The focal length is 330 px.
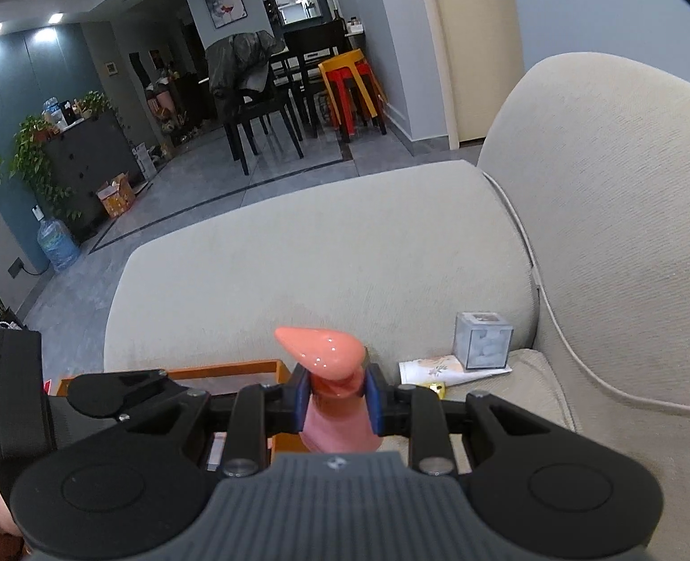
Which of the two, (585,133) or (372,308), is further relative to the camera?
(372,308)

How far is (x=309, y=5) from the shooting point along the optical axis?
11.044 feet

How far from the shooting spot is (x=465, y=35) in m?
1.207

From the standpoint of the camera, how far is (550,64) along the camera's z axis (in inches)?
10.33

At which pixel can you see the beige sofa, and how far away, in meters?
(300, 258), 0.379 meters

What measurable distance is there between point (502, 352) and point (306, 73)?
2.329 meters

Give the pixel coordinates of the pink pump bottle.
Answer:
(338, 419)

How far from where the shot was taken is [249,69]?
4.794 ft

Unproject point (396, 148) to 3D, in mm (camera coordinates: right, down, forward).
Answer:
(285, -728, 1737)

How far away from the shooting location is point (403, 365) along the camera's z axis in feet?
1.029

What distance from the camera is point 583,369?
0.220 metres

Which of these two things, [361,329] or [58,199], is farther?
[58,199]

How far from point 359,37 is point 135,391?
2480 mm

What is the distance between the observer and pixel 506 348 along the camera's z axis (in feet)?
0.897

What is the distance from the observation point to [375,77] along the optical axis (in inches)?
73.64

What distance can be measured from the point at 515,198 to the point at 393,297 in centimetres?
18.4

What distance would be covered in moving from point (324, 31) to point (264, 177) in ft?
3.560

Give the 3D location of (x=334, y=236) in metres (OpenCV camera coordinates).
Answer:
(-0.012, -0.050, 0.385)

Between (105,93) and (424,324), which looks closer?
(424,324)
